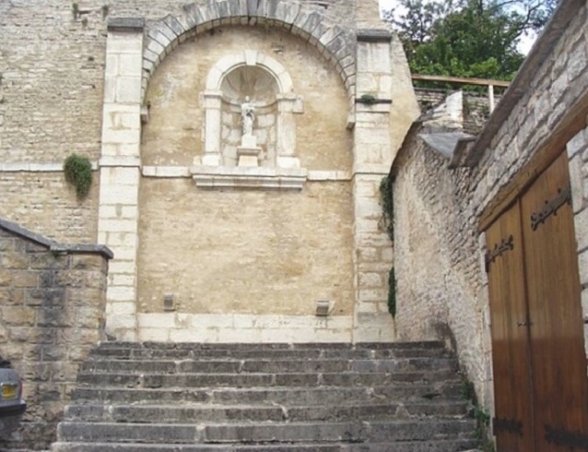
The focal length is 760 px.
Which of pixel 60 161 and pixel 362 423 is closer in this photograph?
pixel 362 423

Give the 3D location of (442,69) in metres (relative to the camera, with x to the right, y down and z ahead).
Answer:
(3.38, -3.55, 17.35)

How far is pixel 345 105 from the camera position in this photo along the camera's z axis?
1228 cm

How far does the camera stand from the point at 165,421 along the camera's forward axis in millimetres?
6578

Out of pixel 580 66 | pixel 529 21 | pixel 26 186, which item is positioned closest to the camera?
pixel 580 66

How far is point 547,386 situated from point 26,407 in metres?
4.36

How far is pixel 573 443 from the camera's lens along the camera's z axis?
421 centimetres

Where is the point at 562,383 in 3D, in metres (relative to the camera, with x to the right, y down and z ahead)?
(1.54, 0.90, 4.38)

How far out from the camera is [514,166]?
540 centimetres

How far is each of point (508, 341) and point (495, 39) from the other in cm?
1517

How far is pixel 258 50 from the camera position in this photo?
40.4ft

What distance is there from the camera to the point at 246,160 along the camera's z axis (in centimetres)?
1186

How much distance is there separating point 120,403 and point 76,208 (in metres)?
5.22

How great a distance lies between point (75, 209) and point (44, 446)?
206 inches

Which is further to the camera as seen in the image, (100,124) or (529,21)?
(529,21)

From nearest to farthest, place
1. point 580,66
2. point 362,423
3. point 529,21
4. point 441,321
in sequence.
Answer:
point 580,66 < point 362,423 < point 441,321 < point 529,21

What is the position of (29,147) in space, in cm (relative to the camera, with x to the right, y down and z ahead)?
(-402, -120, 1163)

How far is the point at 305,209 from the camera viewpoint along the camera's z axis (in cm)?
1181

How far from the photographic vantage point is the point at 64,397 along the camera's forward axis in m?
7.04

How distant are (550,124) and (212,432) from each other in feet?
12.1

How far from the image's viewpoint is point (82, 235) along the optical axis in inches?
445

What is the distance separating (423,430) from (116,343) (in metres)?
3.21

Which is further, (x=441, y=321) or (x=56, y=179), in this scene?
(x=56, y=179)
